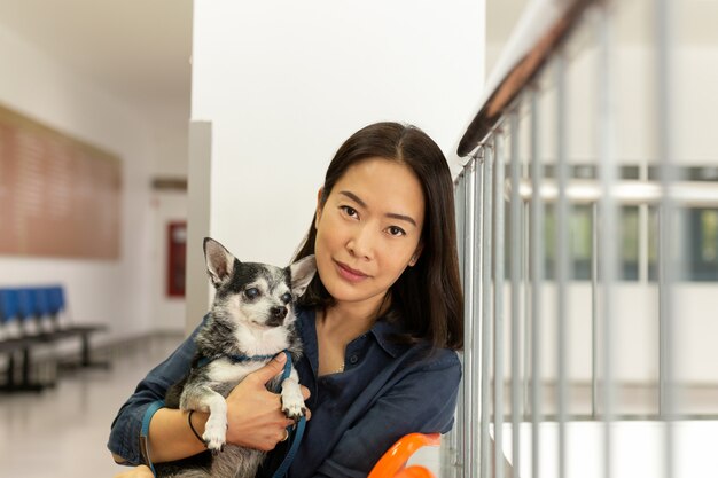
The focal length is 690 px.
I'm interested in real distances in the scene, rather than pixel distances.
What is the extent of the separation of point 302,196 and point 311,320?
72 centimetres

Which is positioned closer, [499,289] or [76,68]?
[499,289]

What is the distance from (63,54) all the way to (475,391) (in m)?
8.06

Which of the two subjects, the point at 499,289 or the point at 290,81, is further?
the point at 290,81

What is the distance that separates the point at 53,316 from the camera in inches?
318

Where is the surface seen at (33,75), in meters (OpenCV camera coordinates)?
(-3.74, -1.89, 7.91)

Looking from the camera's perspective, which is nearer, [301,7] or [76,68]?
[301,7]

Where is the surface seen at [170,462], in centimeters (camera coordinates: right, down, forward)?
(-41, 48, 149)

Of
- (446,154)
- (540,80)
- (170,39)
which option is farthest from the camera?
(170,39)

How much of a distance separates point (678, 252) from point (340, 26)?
1.96 meters

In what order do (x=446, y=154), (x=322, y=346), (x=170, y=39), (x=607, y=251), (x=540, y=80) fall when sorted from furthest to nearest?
(x=170, y=39), (x=446, y=154), (x=322, y=346), (x=540, y=80), (x=607, y=251)

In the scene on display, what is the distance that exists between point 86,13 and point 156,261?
241 inches

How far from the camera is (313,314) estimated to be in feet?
5.52

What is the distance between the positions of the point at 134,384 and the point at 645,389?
17.2ft

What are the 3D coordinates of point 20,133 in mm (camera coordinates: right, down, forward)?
(-3724, -1160, 7555)

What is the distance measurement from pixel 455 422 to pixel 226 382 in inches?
33.1

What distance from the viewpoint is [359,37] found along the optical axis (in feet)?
7.55

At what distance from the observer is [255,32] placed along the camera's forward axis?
2297mm

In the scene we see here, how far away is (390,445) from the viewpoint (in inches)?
54.9

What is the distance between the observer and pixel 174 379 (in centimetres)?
163

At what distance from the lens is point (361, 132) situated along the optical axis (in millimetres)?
1523

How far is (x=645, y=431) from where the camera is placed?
2.40m

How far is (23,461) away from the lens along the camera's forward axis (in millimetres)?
4277
